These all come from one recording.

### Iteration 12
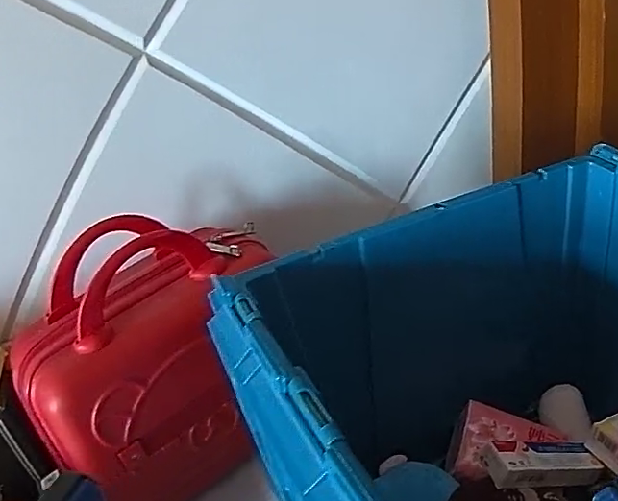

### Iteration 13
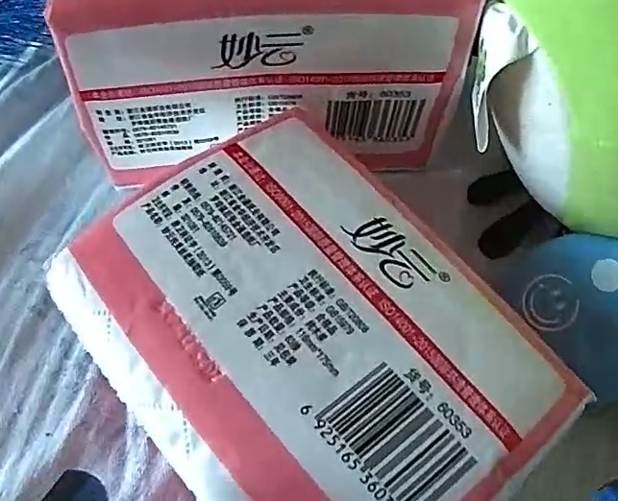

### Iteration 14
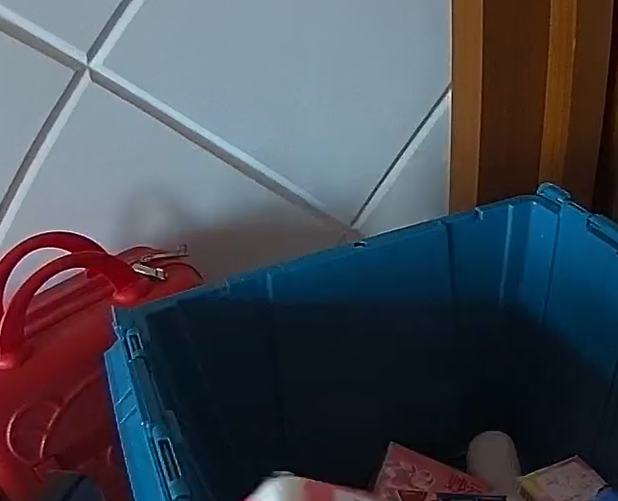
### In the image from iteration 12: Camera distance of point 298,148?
The depth is 28.7 in.

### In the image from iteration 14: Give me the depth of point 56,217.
About 24.7 in.

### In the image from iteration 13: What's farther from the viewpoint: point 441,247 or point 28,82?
Point 28,82, it's more distant.

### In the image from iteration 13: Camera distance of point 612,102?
Maybe 5.0 in.

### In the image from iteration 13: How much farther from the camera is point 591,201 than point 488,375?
The gap is 1.0 in.

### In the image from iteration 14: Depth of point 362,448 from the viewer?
22.0 in.

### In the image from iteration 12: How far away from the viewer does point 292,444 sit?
Depth: 12.1 in.

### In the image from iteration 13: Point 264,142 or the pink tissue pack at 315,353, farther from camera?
It would be point 264,142.

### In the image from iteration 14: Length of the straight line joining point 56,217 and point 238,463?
I get 13.4 in.

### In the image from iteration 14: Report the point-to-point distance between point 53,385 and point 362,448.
It's about 11.9 in.

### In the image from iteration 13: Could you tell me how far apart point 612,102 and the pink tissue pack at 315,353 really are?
approx 3.6 in

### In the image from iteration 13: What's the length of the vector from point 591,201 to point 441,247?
roughly 1.9 in

